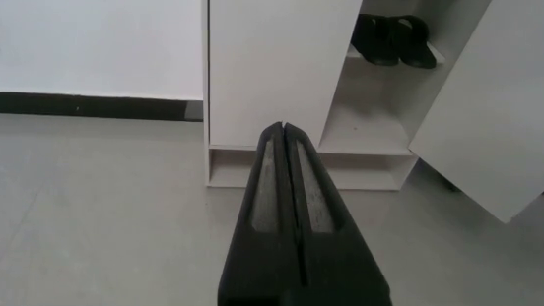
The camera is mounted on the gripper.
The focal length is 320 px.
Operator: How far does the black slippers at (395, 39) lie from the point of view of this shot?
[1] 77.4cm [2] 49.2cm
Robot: [2]
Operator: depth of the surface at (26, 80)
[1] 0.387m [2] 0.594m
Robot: [2]
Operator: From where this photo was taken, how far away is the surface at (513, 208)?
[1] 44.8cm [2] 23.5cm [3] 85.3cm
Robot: [1]
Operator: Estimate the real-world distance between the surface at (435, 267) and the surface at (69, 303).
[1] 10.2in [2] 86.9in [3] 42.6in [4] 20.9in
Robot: [4]
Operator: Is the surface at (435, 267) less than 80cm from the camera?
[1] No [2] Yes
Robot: [2]
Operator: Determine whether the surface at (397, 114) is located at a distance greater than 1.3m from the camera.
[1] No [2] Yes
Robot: [1]
